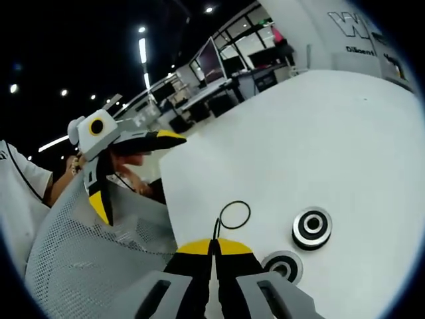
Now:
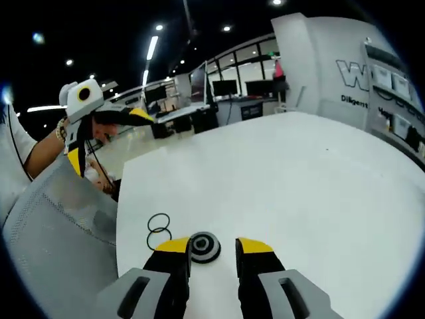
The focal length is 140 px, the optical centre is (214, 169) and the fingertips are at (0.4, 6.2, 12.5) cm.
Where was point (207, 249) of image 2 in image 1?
[321, 231]
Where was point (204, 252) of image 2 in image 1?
[318, 234]
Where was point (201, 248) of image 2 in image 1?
[313, 230]
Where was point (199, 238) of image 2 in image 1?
[308, 217]
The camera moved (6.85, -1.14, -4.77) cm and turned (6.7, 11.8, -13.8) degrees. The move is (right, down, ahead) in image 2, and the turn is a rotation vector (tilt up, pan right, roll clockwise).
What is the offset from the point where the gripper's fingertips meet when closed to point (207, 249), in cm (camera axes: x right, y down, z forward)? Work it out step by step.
Same point in image 1: (321, 231)
Lens distortion: too large to triangulate
Depth ≈ 14.7 cm
Right of the camera ≈ -0.8 cm
Down from the camera ≈ 9.5 cm
Offset = (right, down, depth) - fingertips = (-0.8, 9.5, 14.7) - (0.4, 6.2, 12.5) = (-1.2, 3.3, 2.2) cm
Would closing now pinch that exact spot? no
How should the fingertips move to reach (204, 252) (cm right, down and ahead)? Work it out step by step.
Same point in image 1: (318, 234)
Lens distortion: too large to triangulate
Depth ≈ 14.5 cm
Right of the camera ≈ -1.1 cm
Down from the camera ≈ 9.8 cm
Offset = (right, down, depth) - fingertips = (-1.1, 9.8, 14.5) - (0.4, 6.2, 12.5) = (-1.5, 3.6, 2.0) cm
Would closing now pinch that exact spot? no
